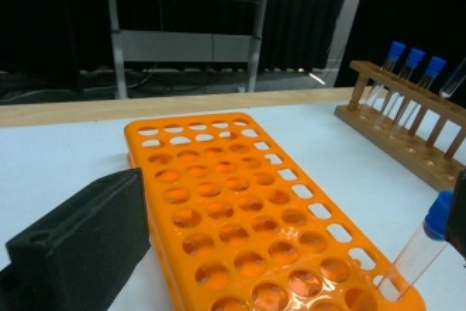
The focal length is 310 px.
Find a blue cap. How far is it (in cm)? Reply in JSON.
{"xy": [435, 218], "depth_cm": 13.6}
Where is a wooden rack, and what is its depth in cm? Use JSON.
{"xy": [432, 163], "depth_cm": 38.2}
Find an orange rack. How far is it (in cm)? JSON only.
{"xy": [275, 268], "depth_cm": 17.3}
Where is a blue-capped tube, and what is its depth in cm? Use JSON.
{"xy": [397, 48], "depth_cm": 38.8}
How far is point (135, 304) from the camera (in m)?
0.192
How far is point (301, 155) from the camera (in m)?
0.370
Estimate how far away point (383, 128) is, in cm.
43.9
